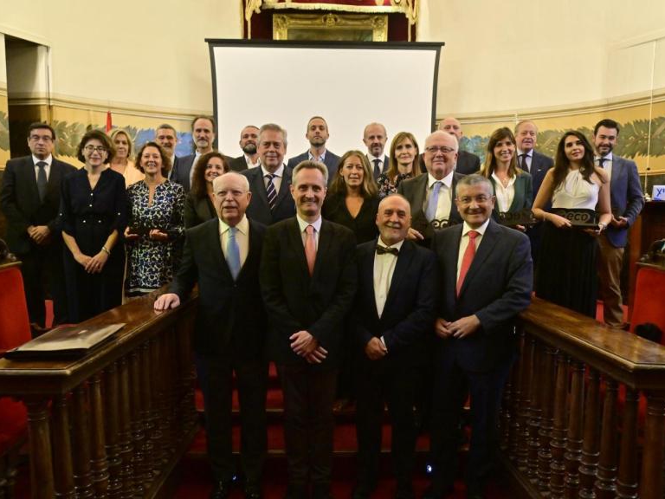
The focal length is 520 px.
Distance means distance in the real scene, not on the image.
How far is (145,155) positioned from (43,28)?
14.6 ft

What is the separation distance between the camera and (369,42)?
7.51m

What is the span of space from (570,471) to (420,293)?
0.91 metres

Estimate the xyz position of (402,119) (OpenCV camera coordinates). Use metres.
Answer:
(1.03, -1.90, 7.60)

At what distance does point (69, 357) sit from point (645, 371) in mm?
1758

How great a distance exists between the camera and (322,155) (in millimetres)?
4456

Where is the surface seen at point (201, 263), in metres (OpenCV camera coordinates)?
(-0.61, 0.07, 2.42)

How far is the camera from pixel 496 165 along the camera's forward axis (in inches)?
136

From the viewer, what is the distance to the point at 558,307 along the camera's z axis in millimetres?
2453

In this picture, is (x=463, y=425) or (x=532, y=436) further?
(x=463, y=425)

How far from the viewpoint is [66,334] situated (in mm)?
1832

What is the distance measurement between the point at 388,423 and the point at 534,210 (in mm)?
1566

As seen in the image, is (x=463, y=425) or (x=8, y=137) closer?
(x=463, y=425)

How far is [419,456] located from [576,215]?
1.62 m

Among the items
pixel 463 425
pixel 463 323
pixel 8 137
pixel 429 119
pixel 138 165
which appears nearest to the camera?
pixel 463 323

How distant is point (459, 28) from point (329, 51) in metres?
2.11

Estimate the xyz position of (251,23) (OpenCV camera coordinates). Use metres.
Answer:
(-1.23, -3.43, 7.89)

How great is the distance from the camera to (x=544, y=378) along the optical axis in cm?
221

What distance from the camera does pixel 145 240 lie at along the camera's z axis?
10.4 ft

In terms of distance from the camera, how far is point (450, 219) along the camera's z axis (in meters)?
2.88

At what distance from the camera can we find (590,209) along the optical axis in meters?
2.98

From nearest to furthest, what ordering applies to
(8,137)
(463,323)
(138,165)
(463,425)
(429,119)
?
(463,323) → (463,425) → (138,165) → (8,137) → (429,119)

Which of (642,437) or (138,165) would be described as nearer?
(642,437)
